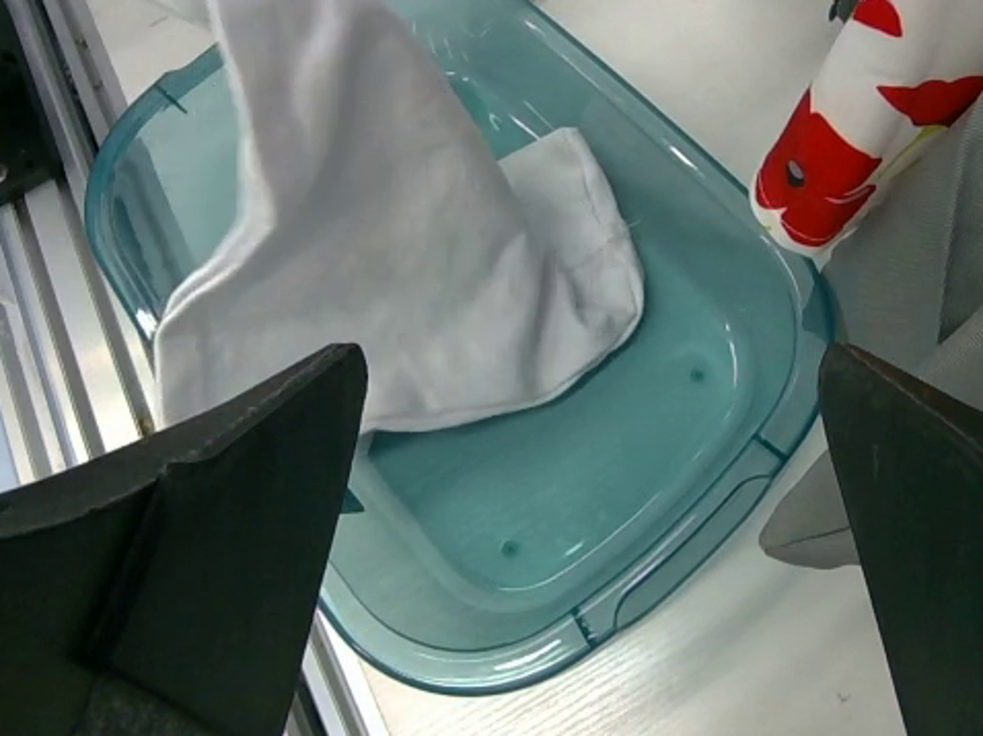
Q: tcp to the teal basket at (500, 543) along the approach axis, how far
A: Approximately 6.8 cm.
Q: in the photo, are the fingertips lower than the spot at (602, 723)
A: No.
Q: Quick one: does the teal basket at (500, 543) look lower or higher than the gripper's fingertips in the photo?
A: Lower.
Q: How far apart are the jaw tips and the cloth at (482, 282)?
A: Approximately 25.3 cm.
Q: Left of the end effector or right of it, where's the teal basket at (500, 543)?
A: Left.
